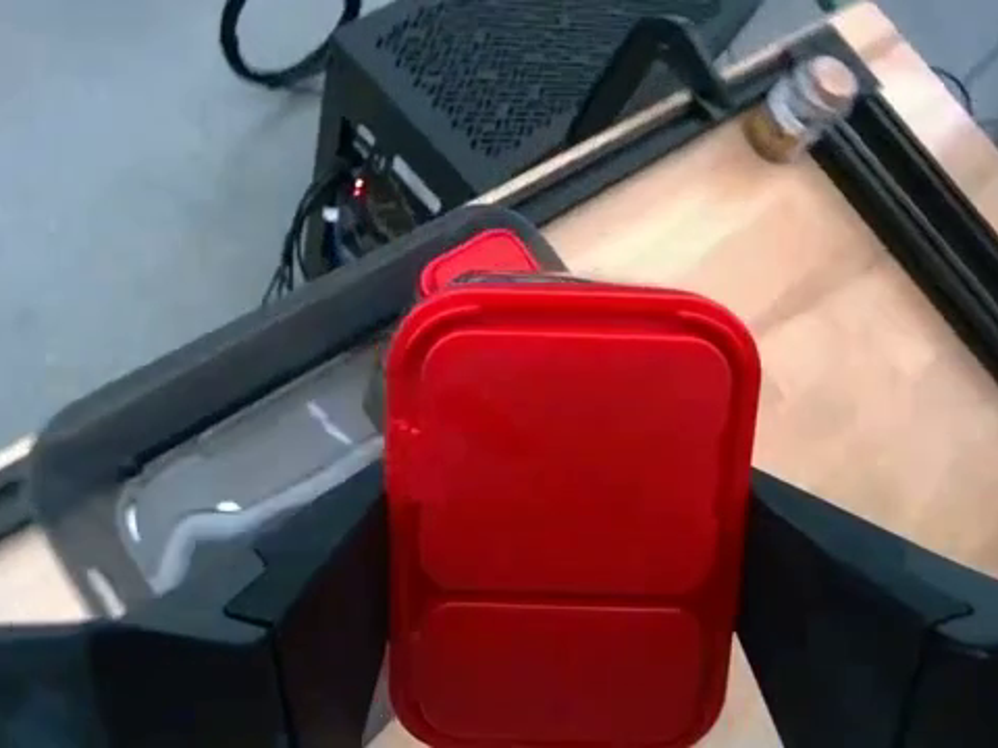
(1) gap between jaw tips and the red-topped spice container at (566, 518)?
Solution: 0.026m.
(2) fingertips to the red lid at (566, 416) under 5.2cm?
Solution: yes
